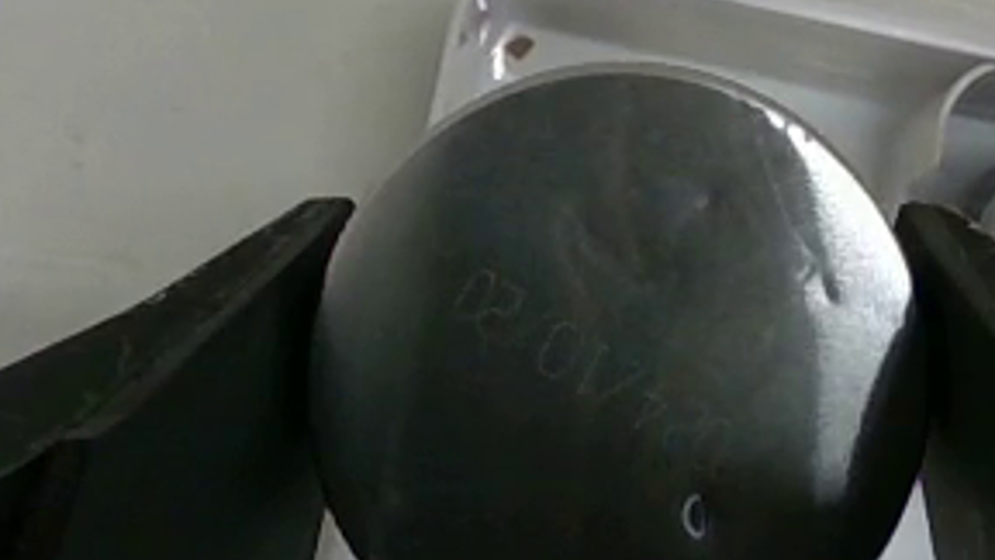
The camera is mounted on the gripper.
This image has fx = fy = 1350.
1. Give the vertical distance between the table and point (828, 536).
approx. 0.168 meters
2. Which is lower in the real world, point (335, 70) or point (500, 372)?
point (335, 70)
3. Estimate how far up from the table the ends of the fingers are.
approx. 0.134 meters
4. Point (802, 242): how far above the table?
approx. 0.168 meters
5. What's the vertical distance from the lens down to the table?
approx. 0.283 meters
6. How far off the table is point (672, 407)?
approx. 0.169 meters
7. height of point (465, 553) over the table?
approx. 0.167 meters
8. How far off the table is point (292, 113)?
approx. 0.000 meters
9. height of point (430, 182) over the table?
approx. 0.167 meters
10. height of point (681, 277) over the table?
approx. 0.169 meters
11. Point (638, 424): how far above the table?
approx. 0.169 meters
